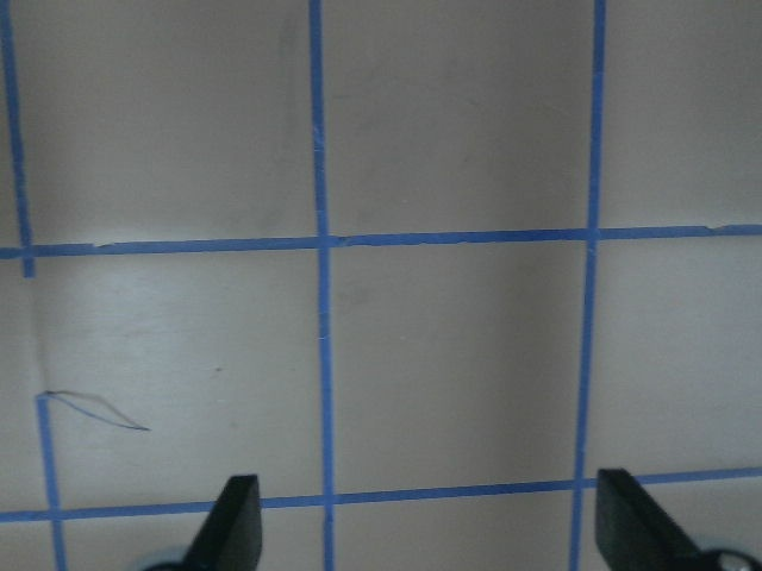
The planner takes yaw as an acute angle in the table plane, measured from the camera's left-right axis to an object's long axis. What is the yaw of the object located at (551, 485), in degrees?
1°
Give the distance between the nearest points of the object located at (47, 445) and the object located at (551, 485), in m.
0.249 m
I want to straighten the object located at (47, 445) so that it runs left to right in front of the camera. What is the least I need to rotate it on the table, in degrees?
90°
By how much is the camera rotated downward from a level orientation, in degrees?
80°
